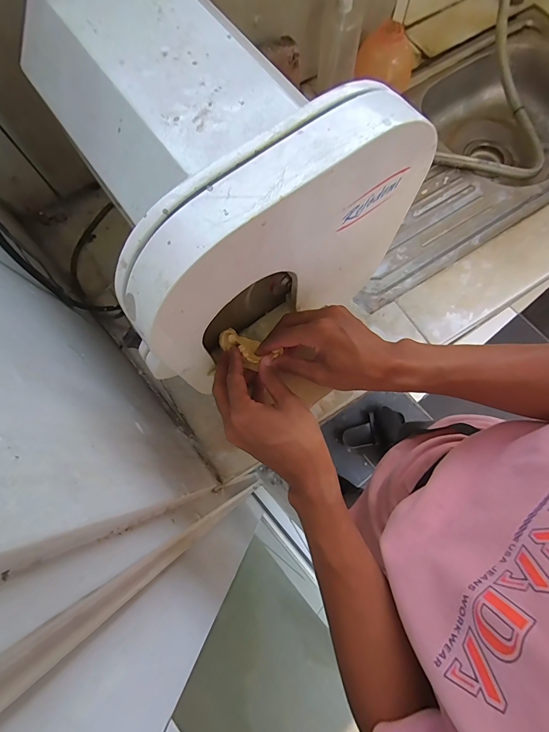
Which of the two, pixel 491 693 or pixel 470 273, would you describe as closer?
pixel 491 693

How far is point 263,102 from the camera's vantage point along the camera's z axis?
277 mm

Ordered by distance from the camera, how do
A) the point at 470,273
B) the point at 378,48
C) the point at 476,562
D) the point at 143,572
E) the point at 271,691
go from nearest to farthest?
the point at 476,562 < the point at 143,572 < the point at 470,273 < the point at 378,48 < the point at 271,691

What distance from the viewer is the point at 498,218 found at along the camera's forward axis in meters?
0.634

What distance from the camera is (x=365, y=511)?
48.5 centimetres

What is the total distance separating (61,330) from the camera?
1.233ft

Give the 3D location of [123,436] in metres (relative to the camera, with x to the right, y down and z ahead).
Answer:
(-0.131, 0.063, 0.304)

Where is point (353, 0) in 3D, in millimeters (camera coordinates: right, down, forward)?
(128, -589, 574)

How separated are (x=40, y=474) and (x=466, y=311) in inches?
24.44

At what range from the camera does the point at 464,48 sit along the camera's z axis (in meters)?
0.734

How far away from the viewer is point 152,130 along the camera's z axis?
27.5 cm

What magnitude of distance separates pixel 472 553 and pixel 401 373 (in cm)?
15.7

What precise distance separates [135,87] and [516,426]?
47.5 cm

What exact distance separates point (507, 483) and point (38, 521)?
34.8cm

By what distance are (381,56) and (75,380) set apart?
2.627 feet

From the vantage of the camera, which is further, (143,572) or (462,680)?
(143,572)

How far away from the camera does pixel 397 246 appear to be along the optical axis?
0.626 m

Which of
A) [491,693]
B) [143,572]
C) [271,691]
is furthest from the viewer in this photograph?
[271,691]

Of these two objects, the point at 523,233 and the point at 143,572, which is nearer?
the point at 143,572

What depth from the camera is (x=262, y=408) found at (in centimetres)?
32.0

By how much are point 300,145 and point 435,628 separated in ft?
1.115

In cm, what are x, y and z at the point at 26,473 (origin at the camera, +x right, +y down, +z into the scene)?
(-11.4, 5.0, 16.0)

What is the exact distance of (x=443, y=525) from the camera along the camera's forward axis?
0.318 m
